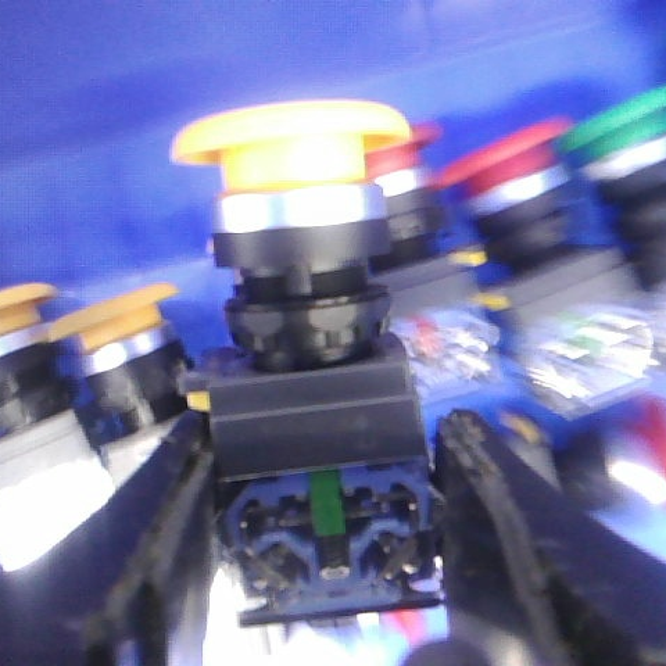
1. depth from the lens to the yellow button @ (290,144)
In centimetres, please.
About 10.1 cm from the camera.
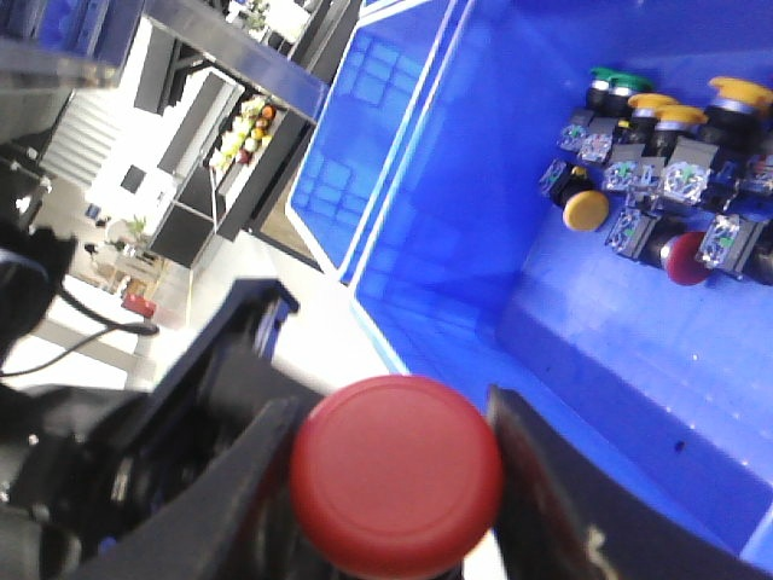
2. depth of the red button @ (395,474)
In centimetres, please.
About 10.8 cm from the camera.
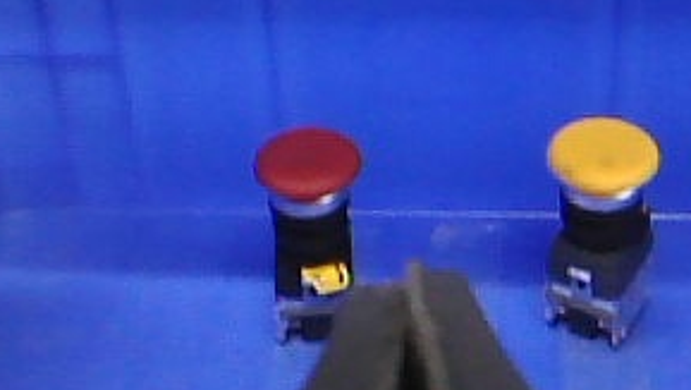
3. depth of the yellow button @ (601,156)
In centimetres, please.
About 41.1 cm from the camera.
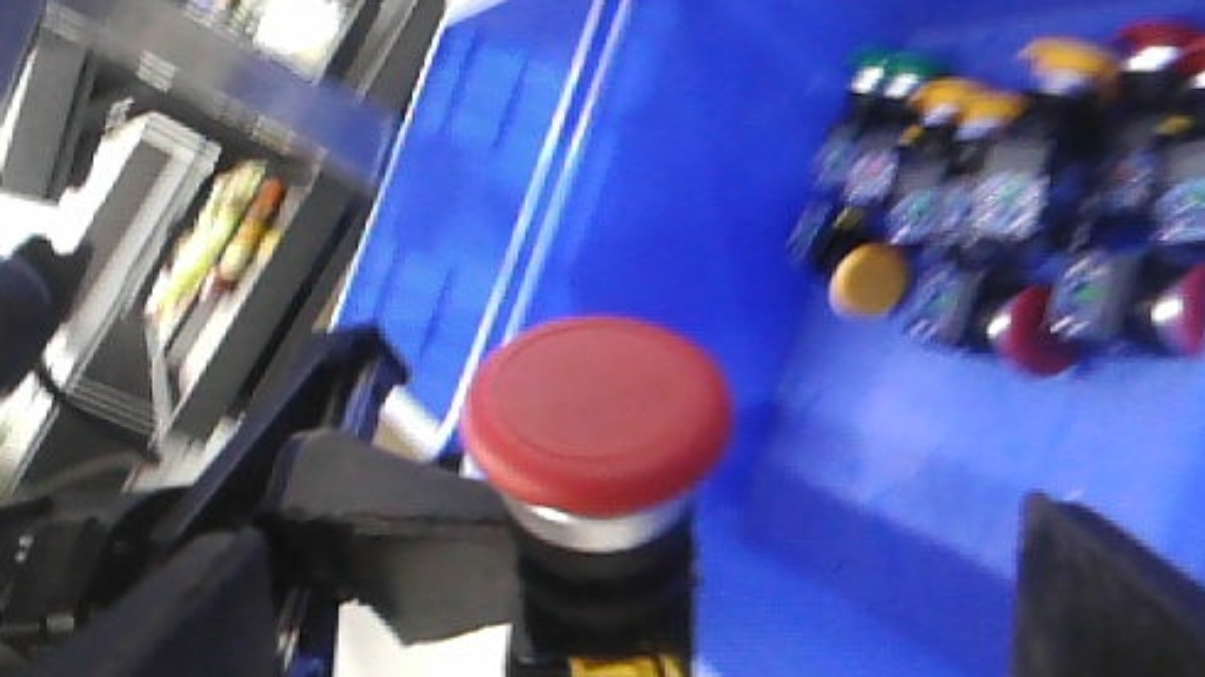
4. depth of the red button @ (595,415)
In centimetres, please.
About 16.4 cm from the camera.
